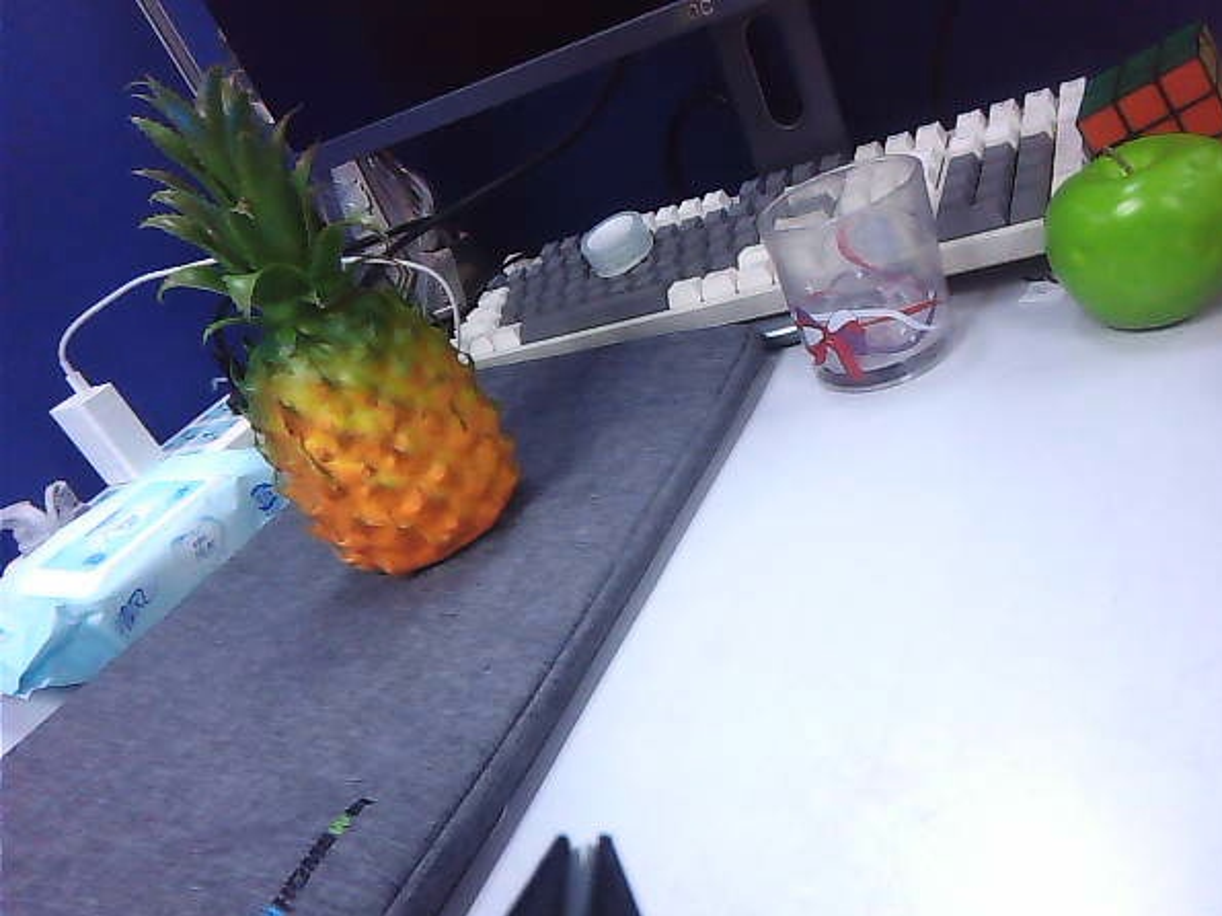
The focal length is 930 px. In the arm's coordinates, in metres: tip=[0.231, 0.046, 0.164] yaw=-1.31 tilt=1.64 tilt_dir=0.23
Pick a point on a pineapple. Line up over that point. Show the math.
Pineapple: at (380, 436)
Going straight down, the gripper lands: below the image
Error right in the image ≈ -0.145 m
Error up in the image ≈ 0.298 m
Image right, in the arm's axes = (cos(yaw), sin(yaw)) = (cos(-1.31), sin(-1.31)) = (0.258, -0.966)
Image up, in the arm's axes = (-sin(yaw), cos(yaw)) = (0.966, 0.258)
Move = error right × image right + error up × image up = -0.145 × (0.258, -0.966) + 0.298 × (0.966, 0.258) = (0.250, 0.217) m
Goal = tip + move = (0.231, 0.046) + (0.250, 0.217) = (0.481, 0.263) m
Length of the move = √(0.250² + 0.217²) = 0.331 m
Already lined up (within 0.02 m)? 0.331 ≥ 0.02, so no
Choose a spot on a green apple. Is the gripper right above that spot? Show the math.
Green apple: at (1147, 231)
Going straight down, the gripper lands: below the image
Error right in the image ≈ 0.180 m
Error up in the image ≈ 0.322 m
Image right, in the arm's axes = (cos(yaw), sin(yaw)) = (cos(-1.31), sin(-1.31)) = (0.258, -0.966)
Image up, in the arm's axes = (-sin(yaw), cos(yaw)) = (0.966, 0.258)
Move = error right × image right + error up × image up = 0.180 × (0.258, -0.966) + 0.322 × (0.966, 0.258) = (0.357, -0.091) m
Goal = tip + move = (0.231, 0.046) + (0.357, -0.091) = (0.588, -0.045) m
Length of the move = √(0.357² + (-0.091)²) = 0.368 m
Lined up (within 0.02 m)? 0.368 ≥ 0.02, so no
